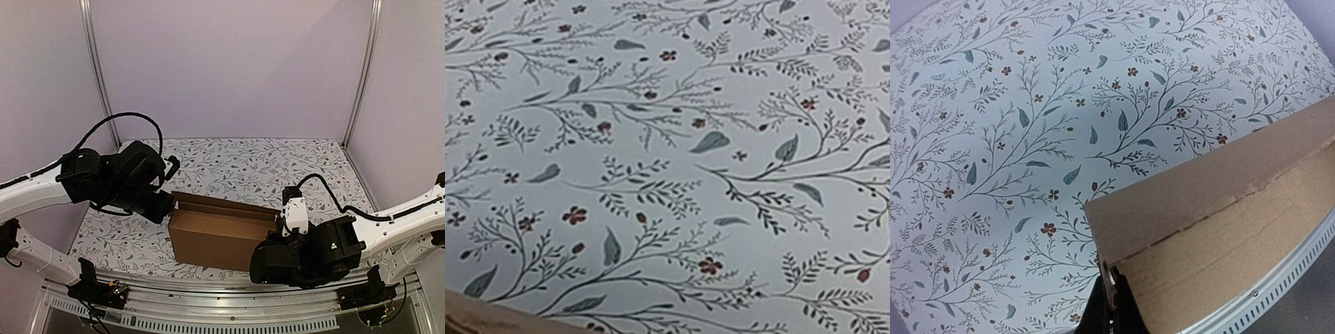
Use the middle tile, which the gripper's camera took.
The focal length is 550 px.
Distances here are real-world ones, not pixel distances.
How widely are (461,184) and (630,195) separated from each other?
0.139m

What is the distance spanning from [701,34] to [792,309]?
0.307 m

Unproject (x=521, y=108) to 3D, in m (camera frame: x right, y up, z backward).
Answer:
(-0.130, 0.053, -0.475)

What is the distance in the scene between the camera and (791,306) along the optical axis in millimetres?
328

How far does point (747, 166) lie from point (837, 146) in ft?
0.250

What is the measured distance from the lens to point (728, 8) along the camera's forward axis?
0.571 metres

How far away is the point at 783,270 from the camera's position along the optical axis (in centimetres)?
34.7

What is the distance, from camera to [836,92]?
467mm

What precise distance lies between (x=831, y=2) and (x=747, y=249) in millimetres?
345

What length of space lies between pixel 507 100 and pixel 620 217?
181mm

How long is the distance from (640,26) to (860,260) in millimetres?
332

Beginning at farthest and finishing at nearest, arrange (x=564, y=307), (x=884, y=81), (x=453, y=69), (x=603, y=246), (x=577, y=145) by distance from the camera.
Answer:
(x=453, y=69)
(x=884, y=81)
(x=577, y=145)
(x=603, y=246)
(x=564, y=307)

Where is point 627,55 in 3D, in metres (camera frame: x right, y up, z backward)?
(-0.039, 0.107, -0.520)

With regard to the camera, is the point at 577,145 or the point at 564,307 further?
the point at 577,145

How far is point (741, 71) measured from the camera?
492mm

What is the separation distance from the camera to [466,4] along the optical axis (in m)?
0.627

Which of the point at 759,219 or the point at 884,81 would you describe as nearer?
the point at 759,219

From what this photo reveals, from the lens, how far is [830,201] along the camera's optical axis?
1.256 ft

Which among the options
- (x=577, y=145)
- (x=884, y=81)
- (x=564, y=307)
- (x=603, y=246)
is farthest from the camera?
(x=884, y=81)

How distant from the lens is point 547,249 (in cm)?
36.9

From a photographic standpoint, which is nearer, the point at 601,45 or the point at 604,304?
the point at 604,304

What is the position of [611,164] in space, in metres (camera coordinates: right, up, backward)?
(-0.043, 0.002, -0.421)

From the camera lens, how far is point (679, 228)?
14.73 inches
